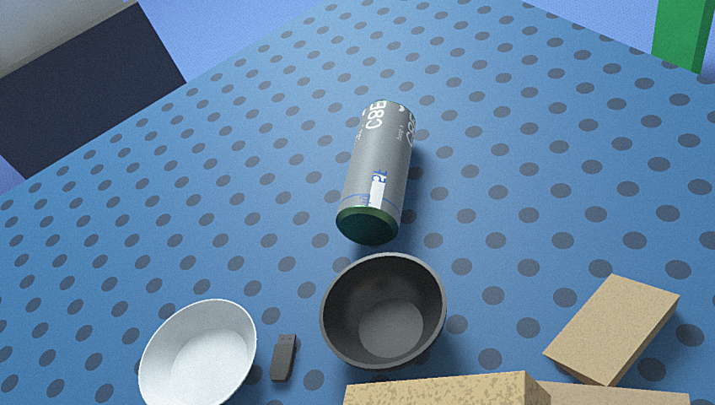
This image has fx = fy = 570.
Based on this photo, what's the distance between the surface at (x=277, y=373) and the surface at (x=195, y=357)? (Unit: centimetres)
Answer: 8 cm
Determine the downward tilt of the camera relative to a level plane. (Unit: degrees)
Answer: 47°
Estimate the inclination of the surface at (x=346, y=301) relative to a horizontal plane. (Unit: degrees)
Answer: 55°
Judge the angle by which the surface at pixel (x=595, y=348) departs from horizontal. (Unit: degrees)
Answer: 22°
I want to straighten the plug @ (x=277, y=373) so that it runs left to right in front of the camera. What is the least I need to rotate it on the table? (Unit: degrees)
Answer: 83°
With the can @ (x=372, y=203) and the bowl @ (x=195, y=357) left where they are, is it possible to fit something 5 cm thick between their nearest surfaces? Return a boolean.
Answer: True
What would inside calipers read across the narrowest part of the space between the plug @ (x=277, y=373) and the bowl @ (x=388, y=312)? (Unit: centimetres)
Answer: 4 cm
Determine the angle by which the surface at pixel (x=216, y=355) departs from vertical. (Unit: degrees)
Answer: 90°
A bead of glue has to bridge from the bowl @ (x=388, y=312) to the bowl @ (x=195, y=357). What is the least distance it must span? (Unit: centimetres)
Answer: 5 cm
